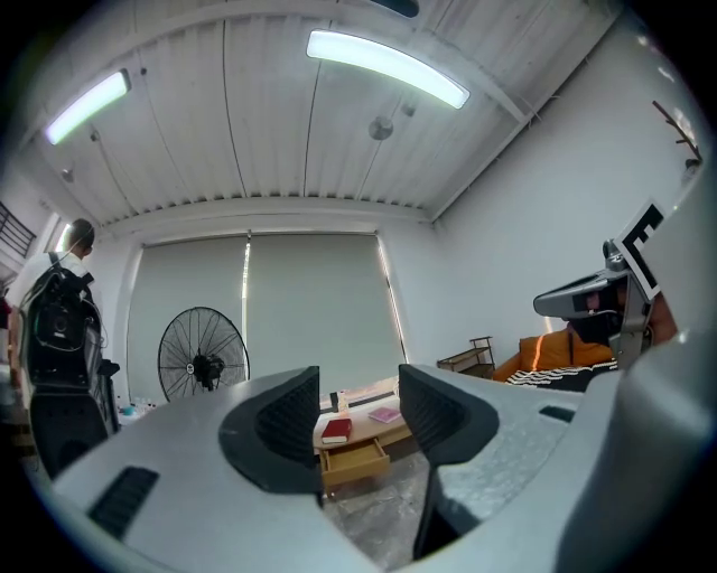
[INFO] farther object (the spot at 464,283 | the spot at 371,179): The spot at 464,283
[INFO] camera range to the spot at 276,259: 6.3 feet
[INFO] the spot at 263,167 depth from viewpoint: 4.8 feet
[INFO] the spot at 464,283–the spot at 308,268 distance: 7.2 feet
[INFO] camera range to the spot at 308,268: 6.6 feet
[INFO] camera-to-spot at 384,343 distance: 6.4 feet
